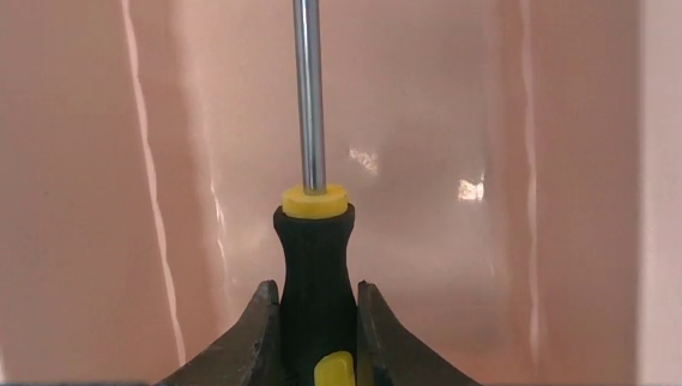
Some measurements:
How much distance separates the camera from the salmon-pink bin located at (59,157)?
204 mm

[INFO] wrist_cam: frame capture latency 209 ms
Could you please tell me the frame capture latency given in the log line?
209 ms

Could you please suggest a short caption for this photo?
Gripper holding a screwdriver

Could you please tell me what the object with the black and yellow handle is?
It is a screwdriver.

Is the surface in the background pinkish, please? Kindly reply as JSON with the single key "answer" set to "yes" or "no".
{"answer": "yes"}

